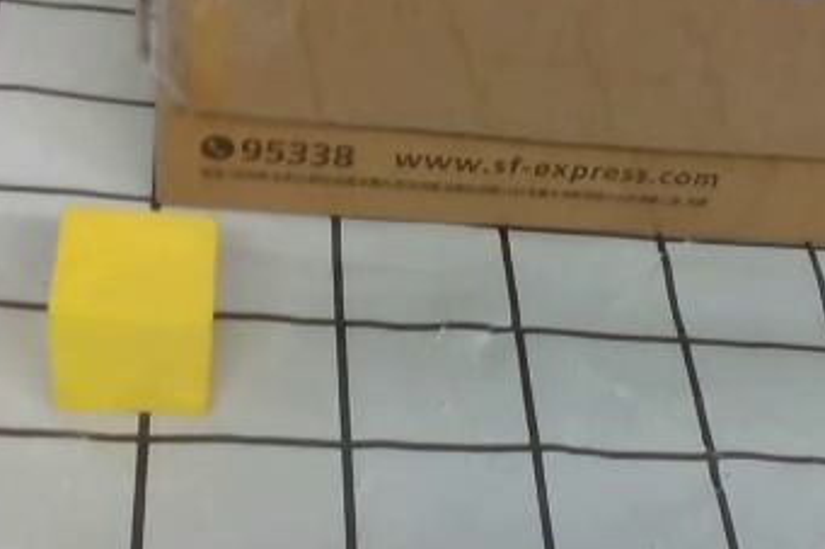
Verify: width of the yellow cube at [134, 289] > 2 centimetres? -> Yes.
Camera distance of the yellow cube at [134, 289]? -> 13.4 inches.
